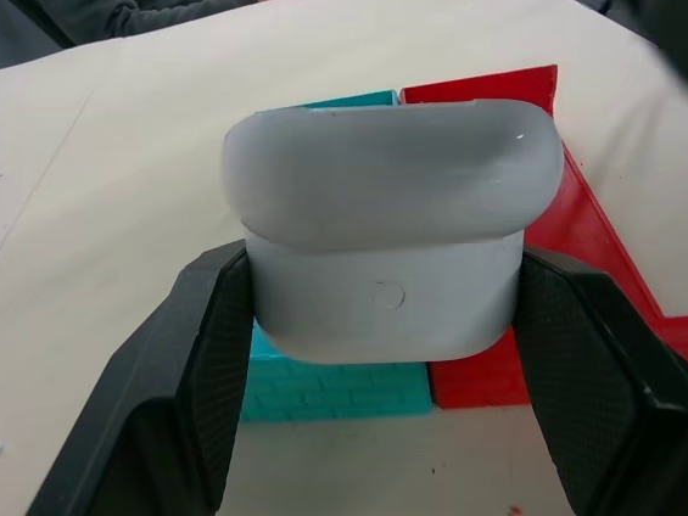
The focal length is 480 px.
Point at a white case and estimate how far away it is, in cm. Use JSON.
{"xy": [389, 231], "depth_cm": 7.6}
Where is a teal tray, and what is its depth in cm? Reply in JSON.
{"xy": [324, 388], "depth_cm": 13.5}
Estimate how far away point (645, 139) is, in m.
0.248
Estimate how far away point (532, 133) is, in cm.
7.6
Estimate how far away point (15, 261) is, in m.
0.290
